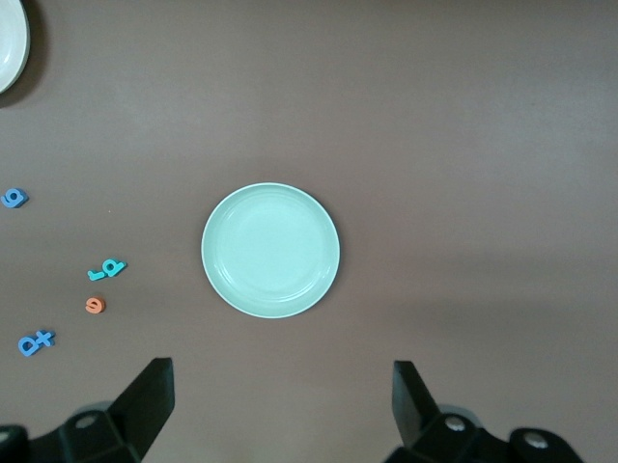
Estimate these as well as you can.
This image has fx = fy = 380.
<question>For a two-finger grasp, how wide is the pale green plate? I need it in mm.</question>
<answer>200 mm.</answer>
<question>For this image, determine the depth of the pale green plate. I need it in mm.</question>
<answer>552 mm.</answer>
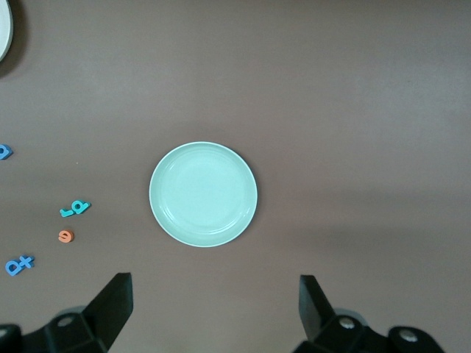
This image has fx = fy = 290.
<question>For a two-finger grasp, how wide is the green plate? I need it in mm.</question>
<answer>197 mm.</answer>
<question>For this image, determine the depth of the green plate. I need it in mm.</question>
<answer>539 mm.</answer>
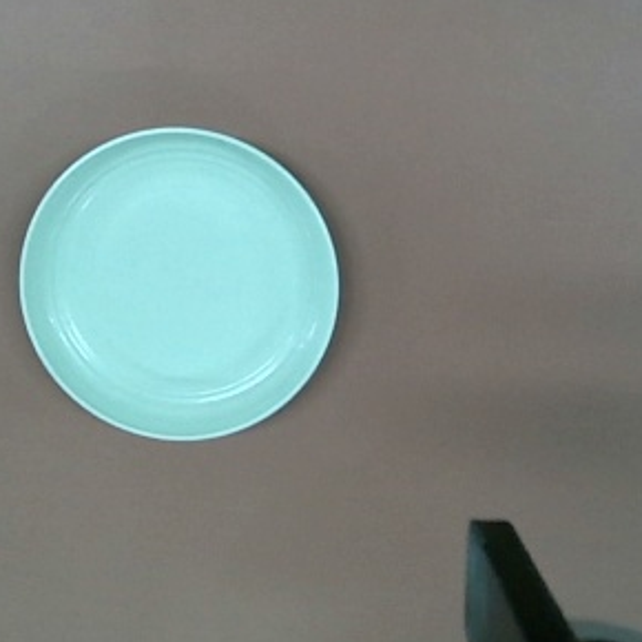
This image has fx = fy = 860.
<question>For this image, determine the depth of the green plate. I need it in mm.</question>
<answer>549 mm.</answer>
